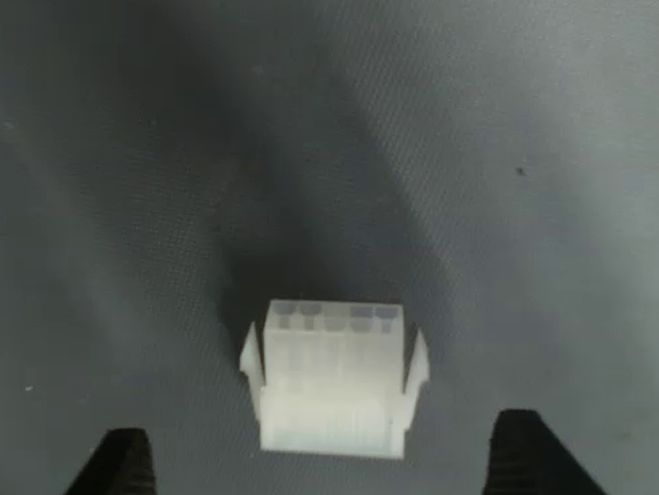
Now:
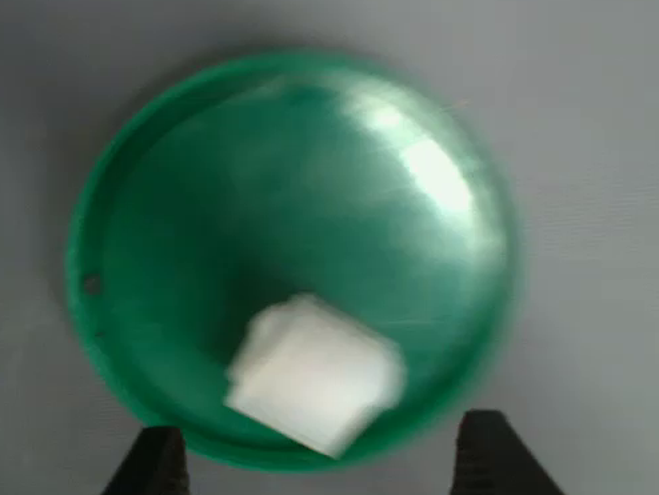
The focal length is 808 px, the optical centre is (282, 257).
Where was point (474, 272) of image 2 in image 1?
out of view
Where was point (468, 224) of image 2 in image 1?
out of view
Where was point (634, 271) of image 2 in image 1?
out of view
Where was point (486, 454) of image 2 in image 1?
on the gripper
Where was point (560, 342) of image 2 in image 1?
out of view
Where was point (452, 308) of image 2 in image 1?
out of view
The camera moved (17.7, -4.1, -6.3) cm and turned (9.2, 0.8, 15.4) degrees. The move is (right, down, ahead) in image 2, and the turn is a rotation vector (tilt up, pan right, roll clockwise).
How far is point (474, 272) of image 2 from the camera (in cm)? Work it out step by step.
Match in image 1: out of view, so can't triangulate
Depth ≈ 17.9 cm
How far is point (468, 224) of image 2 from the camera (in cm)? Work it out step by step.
Match in image 1: out of view, so can't triangulate
Depth ≈ 17.4 cm
